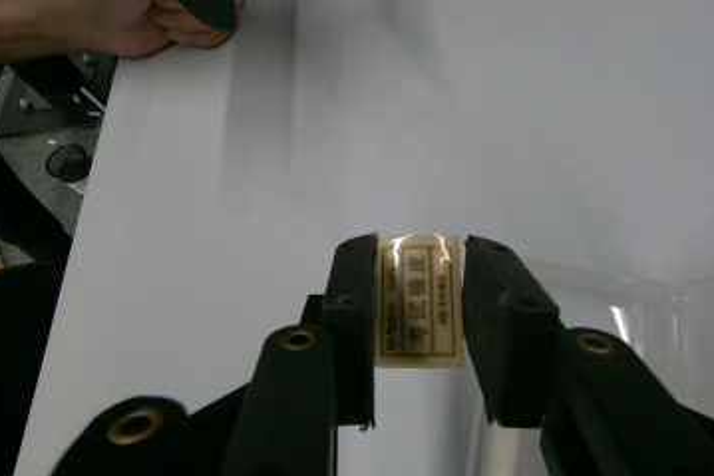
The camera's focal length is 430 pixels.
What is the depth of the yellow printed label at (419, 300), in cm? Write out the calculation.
Actual size ≈ 2.6 cm
Endpoints: (419, 236), (419, 365)
Apparent size = 365 − 236 = 129 px
Depth = focal length × actual size / apparent size = 430 × 2.6 / 129 = 8.7 cm
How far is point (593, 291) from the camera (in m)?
0.198
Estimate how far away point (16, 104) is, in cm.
118.4
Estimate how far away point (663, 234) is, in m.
0.207
